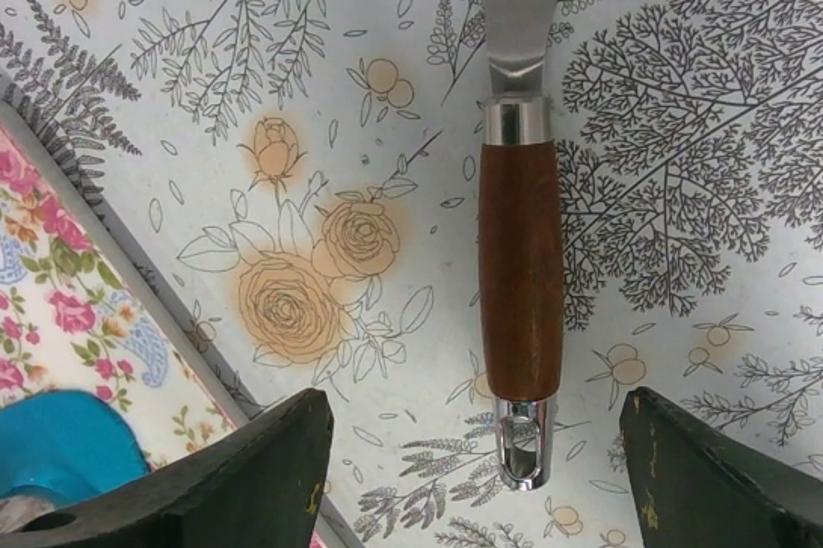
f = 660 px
Check: the blue dough seen at (56,450) lies to the left of the end effector? Yes.
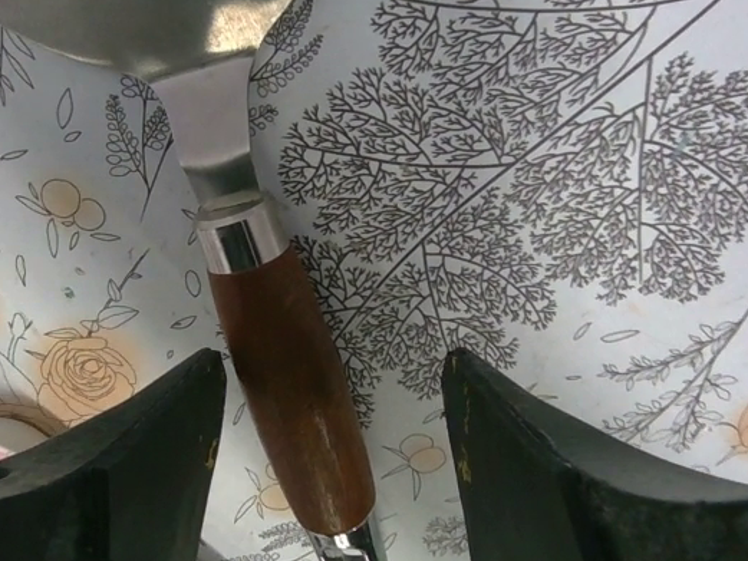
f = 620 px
Check: the wooden handle seen at (277,333) lies to the left of the end effector? Yes.
